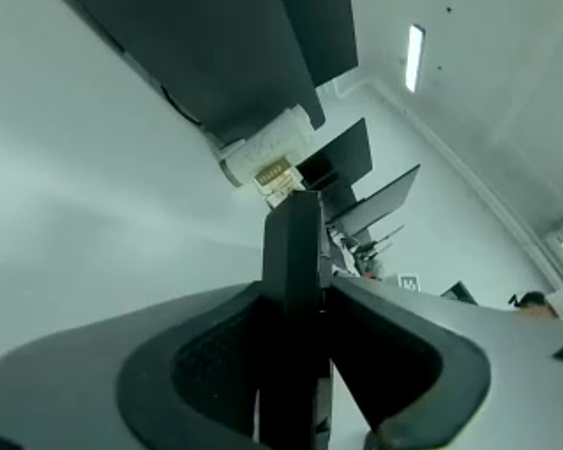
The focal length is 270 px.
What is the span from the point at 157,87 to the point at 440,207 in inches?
171.60

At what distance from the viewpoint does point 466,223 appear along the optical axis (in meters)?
3.699

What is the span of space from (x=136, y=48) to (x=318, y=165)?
36.48 inches

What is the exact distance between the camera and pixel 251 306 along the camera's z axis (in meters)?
0.108

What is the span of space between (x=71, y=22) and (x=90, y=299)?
0.320m

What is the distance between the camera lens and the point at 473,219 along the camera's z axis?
3.685 meters

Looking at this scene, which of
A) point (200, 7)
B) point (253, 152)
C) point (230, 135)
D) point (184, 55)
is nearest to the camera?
point (200, 7)

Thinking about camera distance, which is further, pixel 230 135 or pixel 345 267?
pixel 345 267

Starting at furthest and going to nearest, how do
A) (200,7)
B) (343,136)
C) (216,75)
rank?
(343,136) > (216,75) > (200,7)

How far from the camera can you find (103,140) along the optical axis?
0.209 m

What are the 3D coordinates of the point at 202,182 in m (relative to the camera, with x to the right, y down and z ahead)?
(-0.118, -0.060, 0.386)

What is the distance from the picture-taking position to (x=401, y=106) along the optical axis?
4267mm

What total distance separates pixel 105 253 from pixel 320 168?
3.591 ft

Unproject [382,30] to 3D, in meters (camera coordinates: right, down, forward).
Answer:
(1.687, -3.114, 3.421)

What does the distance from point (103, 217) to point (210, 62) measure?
0.329 meters

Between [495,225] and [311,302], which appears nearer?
[311,302]

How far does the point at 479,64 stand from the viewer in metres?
2.439

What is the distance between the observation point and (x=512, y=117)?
256.1cm

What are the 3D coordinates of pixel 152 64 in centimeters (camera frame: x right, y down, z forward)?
(-20.4, -23.6, 33.7)

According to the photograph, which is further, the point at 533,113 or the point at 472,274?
the point at 472,274

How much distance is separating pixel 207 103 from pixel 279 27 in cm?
19.3

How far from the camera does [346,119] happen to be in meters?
4.406

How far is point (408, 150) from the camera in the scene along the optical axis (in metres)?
4.088
